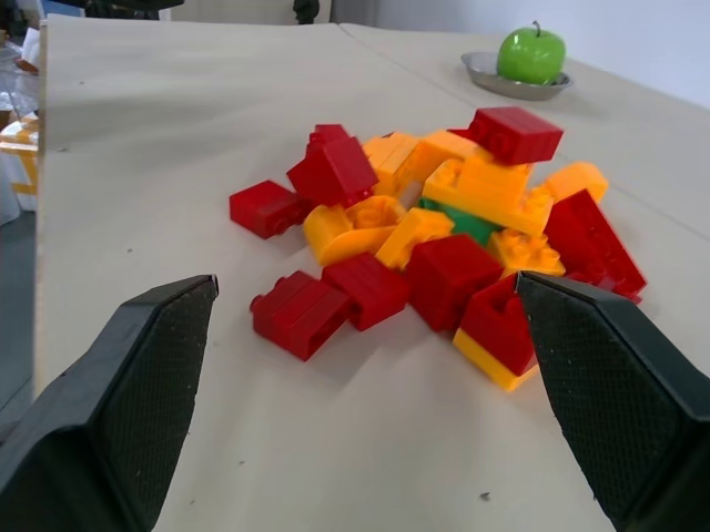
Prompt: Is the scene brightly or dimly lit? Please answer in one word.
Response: Brightly

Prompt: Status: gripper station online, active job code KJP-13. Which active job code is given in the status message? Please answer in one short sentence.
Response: The active job code is KJP-13.

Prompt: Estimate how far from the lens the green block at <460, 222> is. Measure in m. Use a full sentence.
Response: Measured from the camera, the green block at <460, 222> is 0.225 meters away.

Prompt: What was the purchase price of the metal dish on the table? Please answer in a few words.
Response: The photo cannot show that.

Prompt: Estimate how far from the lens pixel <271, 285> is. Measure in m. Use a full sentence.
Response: The camera is separated from pixel <271, 285> by 0.213 meters.

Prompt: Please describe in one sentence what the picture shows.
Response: Two dark gripper fingers are positioned before a pile of red, yellow-orange and green toy bricks on a pale table, with a green apple on a metal dish in the background.

